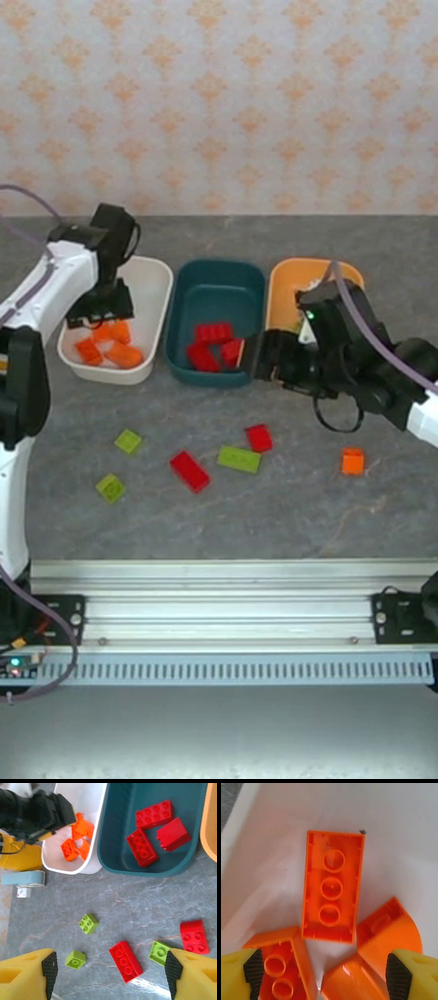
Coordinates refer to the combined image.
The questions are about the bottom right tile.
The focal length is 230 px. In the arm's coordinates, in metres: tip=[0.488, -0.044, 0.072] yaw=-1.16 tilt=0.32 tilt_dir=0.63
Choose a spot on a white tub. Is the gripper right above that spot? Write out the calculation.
White tub: at (250, 852)
Going straight down, the gripper lands at: (330, 924)
Error right in the picture ≈ -0.051 m
Error up in the picture ≈ 0.043 m
Picture right, in the arm's axes = (cos(yaw), sin(yaw)) = (cos(-1.16), sin(-1.16)) = (0.399, -0.917)
Picture up, in the arm's axes = (-sin(yaw), cos(yaw)) = (0.917, 0.399)
Move = error right · picture right + error up · picture up = -0.051 · (0.399, -0.917) + 0.043 · (0.917, 0.399) = (0.019, 0.064) m
Target = tip + move = (0.488, -0.044) + (0.019, 0.064) = (0.507, 0.020) m
Length of the move = √(0.019² + 0.064²) = 0.067 m
Lined up (within 0.02 m)? 0.067 ≥ 0.02, so no
